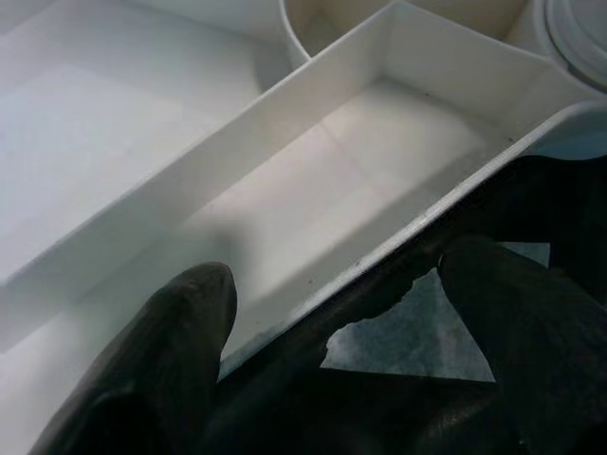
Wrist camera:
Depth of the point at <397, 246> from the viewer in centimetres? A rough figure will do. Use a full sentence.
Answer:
The camera is separated from the point at <397, 246> by 11 cm.
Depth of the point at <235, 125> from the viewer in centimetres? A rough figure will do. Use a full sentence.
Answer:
The camera is separated from the point at <235, 125> by 15 cm.
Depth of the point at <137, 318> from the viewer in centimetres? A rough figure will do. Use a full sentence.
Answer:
The camera is separated from the point at <137, 318> by 7 cm.
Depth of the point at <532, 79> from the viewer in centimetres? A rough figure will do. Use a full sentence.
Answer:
The camera is separated from the point at <532, 79> by 14 cm.
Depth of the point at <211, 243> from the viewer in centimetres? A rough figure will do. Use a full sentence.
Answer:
The camera is separated from the point at <211, 243> by 17 cm.
